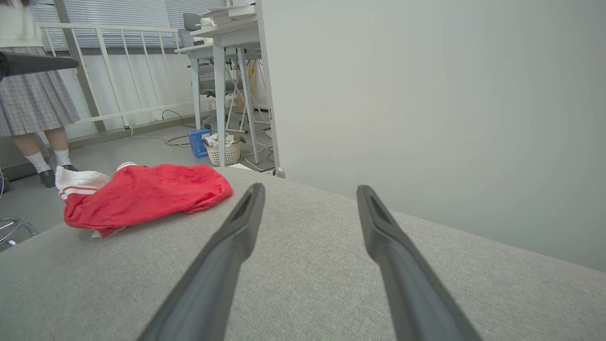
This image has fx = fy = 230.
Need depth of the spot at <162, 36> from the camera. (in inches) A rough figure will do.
104 in

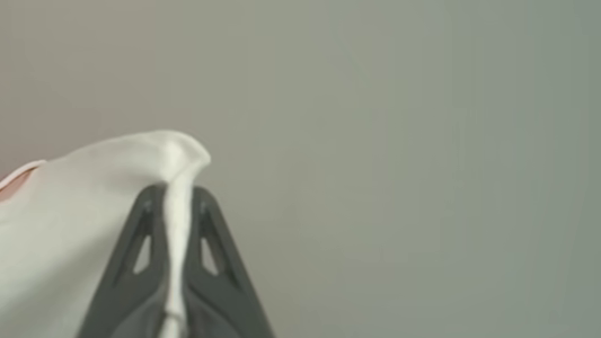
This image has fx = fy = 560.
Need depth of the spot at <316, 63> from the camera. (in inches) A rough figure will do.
11 in

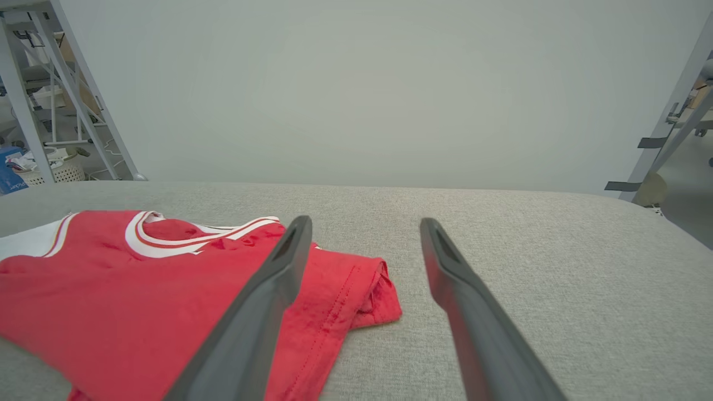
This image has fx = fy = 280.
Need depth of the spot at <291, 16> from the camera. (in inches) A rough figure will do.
19 in

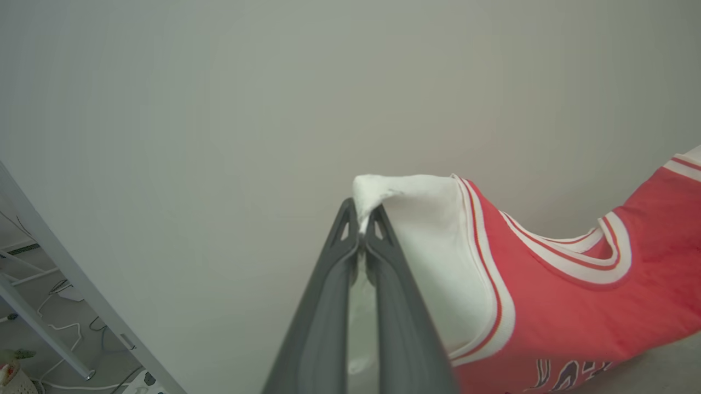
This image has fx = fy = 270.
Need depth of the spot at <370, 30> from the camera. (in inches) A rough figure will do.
12 in

